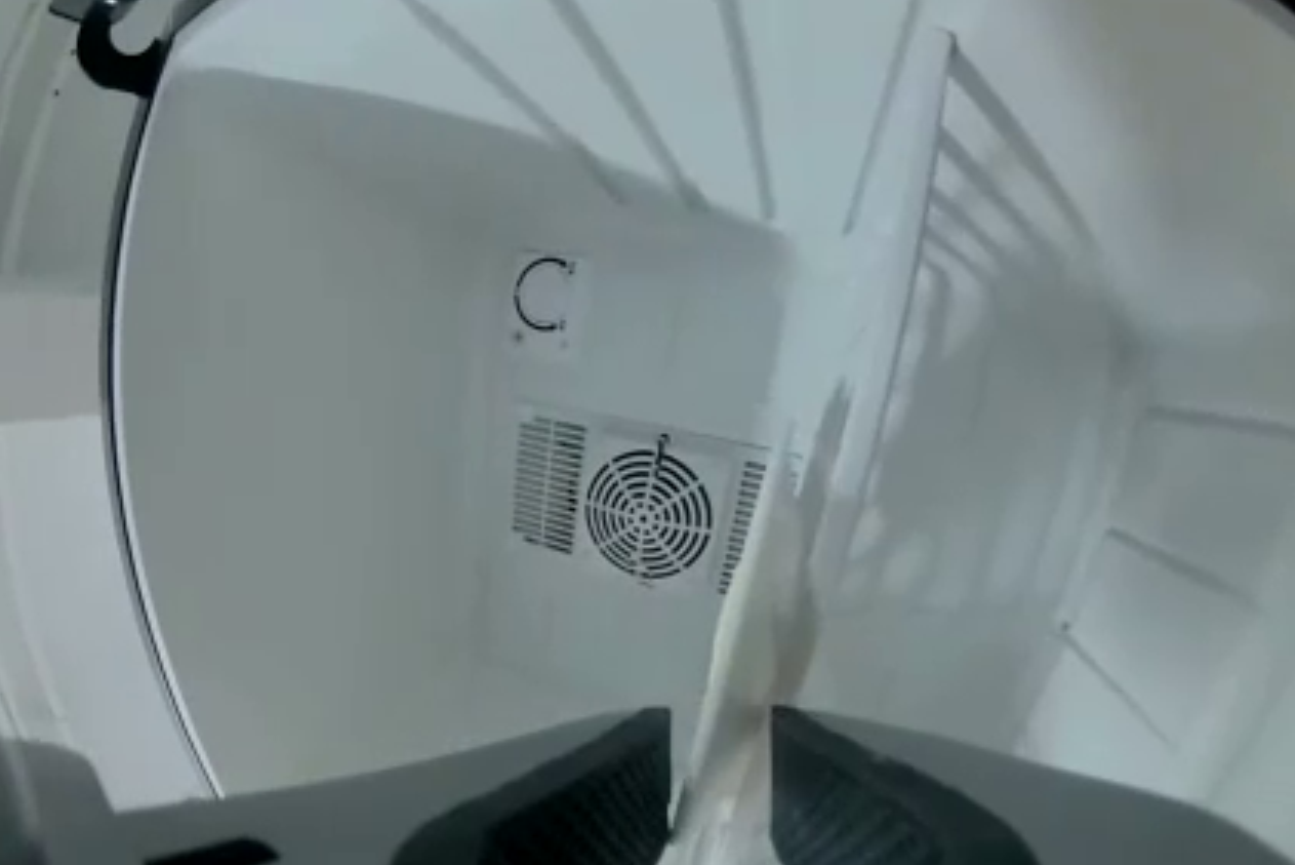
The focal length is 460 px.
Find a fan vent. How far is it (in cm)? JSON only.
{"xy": [650, 521], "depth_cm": 27.7}
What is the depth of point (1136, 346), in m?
0.187
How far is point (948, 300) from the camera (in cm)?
22.3
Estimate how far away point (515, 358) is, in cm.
27.2
